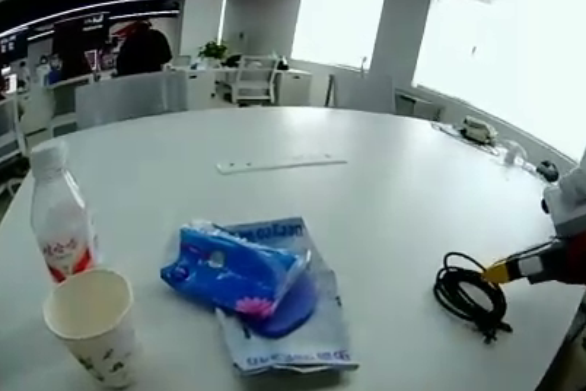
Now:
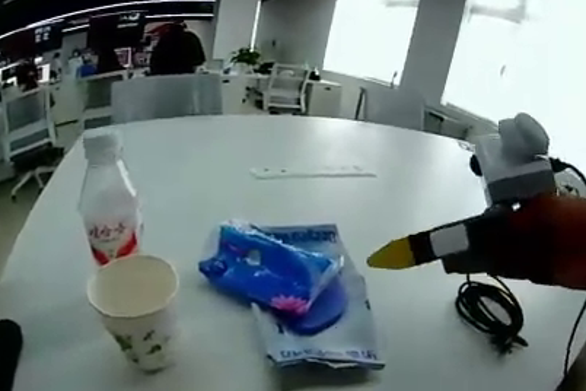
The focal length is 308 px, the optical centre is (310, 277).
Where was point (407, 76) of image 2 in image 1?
[376, 61]
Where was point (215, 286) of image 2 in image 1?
[178, 293]
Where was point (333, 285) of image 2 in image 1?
[300, 282]
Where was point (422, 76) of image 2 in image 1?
[391, 60]
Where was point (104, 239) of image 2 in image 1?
[58, 257]
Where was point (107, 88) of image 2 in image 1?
[71, 94]
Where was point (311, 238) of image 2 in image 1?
[276, 233]
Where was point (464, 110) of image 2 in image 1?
[435, 91]
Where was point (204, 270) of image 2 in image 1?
[166, 277]
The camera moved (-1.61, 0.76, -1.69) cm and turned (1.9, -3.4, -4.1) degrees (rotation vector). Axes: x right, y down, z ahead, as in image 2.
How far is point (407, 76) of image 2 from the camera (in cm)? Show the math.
Same point in image 1: (376, 61)
Lens distortion: too large to triangulate
Depth by eye ~ 271.6 cm
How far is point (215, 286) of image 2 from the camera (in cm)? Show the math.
Same point in image 1: (178, 293)
Lens distortion: too large to triangulate
Depth by eye ~ 32.0 cm
